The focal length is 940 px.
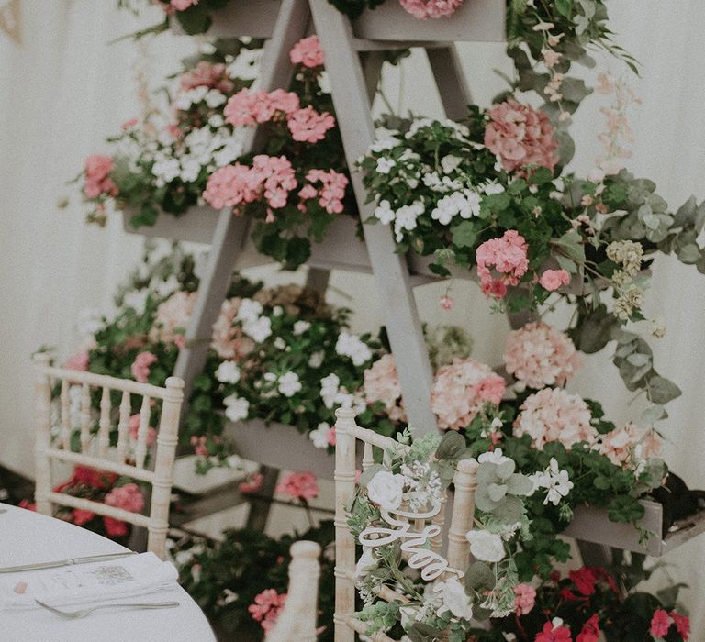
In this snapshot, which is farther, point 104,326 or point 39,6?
point 39,6

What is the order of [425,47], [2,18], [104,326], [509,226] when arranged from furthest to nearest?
[2,18]
[104,326]
[425,47]
[509,226]

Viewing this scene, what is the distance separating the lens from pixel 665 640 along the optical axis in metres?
2.14

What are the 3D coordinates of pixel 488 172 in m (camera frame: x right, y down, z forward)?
(0.29, -0.32, 2.00)

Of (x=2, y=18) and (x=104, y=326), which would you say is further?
(x=2, y=18)

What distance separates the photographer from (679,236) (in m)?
1.91

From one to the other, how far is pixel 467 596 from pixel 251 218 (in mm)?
1196

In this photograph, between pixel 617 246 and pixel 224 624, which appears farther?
pixel 224 624

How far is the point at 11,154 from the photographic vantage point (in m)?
3.38

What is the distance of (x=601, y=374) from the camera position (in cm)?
256

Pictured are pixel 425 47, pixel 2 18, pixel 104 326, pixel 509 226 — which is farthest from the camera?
pixel 2 18

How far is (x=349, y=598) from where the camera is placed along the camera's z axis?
1668 millimetres

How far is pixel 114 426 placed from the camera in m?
2.32

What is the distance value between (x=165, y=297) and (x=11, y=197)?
1.08m

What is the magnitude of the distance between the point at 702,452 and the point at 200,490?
1749mm

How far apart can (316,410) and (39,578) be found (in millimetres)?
875

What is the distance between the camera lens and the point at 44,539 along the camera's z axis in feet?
5.19

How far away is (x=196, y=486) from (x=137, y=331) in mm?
1009

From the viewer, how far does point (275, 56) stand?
2.10m

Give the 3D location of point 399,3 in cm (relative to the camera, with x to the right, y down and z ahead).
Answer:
(10, -66, 195)

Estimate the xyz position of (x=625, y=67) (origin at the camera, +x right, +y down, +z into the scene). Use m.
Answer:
(0.72, -0.67, 2.46)

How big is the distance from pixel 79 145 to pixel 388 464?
7.88 ft

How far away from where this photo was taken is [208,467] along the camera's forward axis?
2271mm
